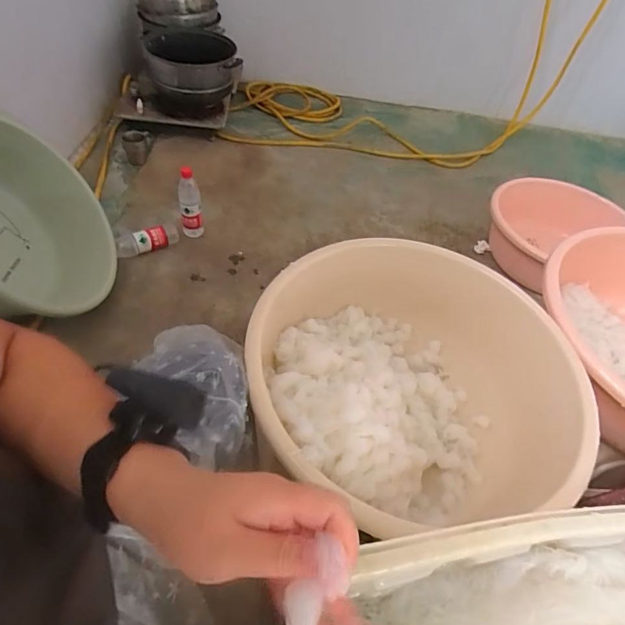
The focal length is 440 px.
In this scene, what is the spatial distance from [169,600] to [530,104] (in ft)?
7.070

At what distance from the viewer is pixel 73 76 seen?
1.071 metres

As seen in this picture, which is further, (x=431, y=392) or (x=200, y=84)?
(x=200, y=84)

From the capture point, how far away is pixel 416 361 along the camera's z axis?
0.772 meters

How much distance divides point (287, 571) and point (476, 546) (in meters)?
0.280

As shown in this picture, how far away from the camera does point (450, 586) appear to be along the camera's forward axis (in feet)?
1.561

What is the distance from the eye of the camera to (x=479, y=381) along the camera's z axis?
2.594 feet

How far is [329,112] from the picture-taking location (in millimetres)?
1895

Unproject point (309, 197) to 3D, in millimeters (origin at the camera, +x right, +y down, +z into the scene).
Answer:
(-11, -409, 1536)

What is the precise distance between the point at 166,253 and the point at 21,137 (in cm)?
42.9

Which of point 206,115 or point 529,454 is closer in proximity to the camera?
point 529,454

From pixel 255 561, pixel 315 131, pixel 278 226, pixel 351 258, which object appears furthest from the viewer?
pixel 315 131

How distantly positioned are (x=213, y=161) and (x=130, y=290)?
668 mm

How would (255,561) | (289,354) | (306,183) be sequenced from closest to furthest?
1. (255,561)
2. (289,354)
3. (306,183)

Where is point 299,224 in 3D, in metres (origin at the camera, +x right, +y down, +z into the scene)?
(-0.042, -0.288, 1.410)

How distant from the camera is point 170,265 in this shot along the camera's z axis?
1.222 metres

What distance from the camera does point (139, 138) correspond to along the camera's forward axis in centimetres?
150.3

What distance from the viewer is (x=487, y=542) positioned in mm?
448

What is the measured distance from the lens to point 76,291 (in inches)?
44.00

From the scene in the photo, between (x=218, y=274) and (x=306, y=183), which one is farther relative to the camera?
(x=306, y=183)

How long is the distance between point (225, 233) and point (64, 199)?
434 millimetres

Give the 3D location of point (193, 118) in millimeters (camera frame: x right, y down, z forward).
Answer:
(-453, -744, 1638)

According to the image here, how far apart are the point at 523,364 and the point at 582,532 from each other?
32.4 cm
